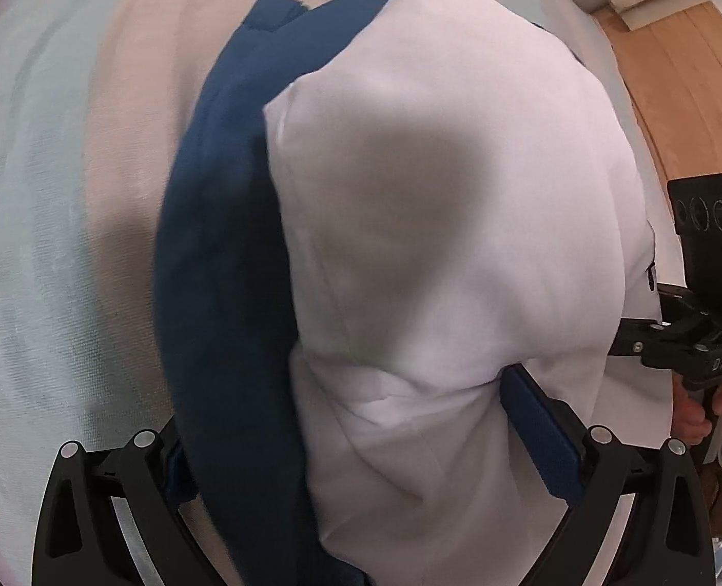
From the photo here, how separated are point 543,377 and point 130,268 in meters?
0.177

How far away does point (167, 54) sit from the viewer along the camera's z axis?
0.124 m

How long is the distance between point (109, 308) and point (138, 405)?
0.044 meters

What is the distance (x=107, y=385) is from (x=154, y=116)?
0.135 m

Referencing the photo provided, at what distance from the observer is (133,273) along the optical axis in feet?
0.375

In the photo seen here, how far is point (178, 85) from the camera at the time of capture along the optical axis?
12.8 centimetres

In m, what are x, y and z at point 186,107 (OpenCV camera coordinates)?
(-0.095, -0.099, 0.130)

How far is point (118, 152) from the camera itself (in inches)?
4.47

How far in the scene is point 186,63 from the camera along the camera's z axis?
130 millimetres

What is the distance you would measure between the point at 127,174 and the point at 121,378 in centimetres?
9.5

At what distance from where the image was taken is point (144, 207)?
0.119 metres

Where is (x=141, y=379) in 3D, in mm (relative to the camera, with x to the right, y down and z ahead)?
(-95, 37, 110)

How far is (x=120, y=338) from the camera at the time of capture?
0.108 metres

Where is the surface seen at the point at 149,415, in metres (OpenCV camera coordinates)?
(-0.093, 0.054, 0.109)

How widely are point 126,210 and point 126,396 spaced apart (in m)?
0.083

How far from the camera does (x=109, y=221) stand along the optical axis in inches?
4.35

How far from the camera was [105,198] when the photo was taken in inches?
4.34

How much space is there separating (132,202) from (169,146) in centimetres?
3.4
